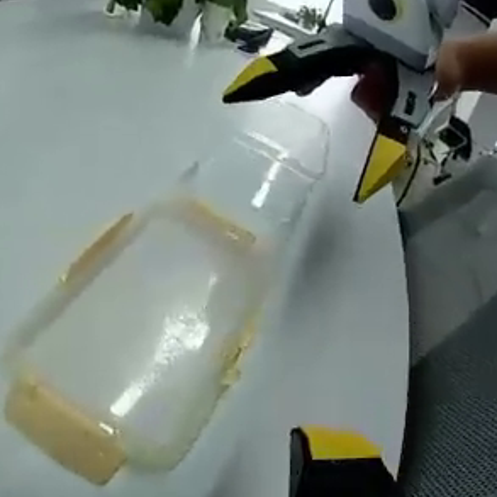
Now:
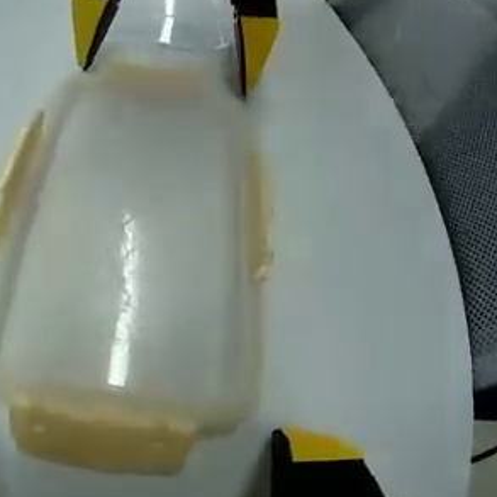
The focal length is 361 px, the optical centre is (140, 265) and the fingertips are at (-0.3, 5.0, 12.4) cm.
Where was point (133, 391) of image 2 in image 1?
[108, 413]
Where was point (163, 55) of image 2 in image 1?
[243, 213]
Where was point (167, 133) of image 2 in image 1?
[211, 270]
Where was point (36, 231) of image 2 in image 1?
[90, 290]
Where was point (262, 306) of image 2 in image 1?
[219, 403]
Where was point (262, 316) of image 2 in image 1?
[216, 409]
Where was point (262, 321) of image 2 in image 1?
[214, 412]
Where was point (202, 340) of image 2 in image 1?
[170, 404]
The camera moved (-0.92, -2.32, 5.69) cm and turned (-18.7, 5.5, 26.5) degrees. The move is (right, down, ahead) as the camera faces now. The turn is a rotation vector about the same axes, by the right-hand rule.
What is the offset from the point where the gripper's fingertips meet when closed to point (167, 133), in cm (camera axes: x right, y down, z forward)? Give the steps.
Same point in image 1: (211, 270)
Lens distortion: small
Without the rotation = (211, 270) rotated by (18.7, -5.5, -26.5) degrees = (146, 127)
Disparity in x = 146 − 167 = -21 px
Pixels from centre = 146 − 140 = 6 px
Depth = (focal length × move right − pixels from centre × move ahead) / disparity = (361 × (-0.92) − 6 × 5.69) / (-21) = (-332.12 − 34.14) / (-21) = -366.26 / (-21) = 17.4 cm
Right of the camera ≈ 1.4 cm
Down from the camera ≈ -6.7 cm
Offset = (right, down, depth) − fingertips = (1.4, -6.7, 17.4) − (-0.3, 5.0, 12.4) = (1.7, -11.7, 5.0) cm
Is that point where the fingertips would close? no
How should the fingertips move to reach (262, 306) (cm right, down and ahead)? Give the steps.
Same point in image 1: (219, 403)
Lens distortion: too large to triangulate
Depth ≈ 14.2 cm
Right of the camera ≈ 5.0 cm
Down from the camera ≈ 1.7 cm
Offset = (right, down, depth) − fingertips = (5.0, 1.7, 14.2) − (-0.3, 5.0, 12.4) = (5.3, -3.3, 1.8) cm
Is that point where the fingertips would close? no
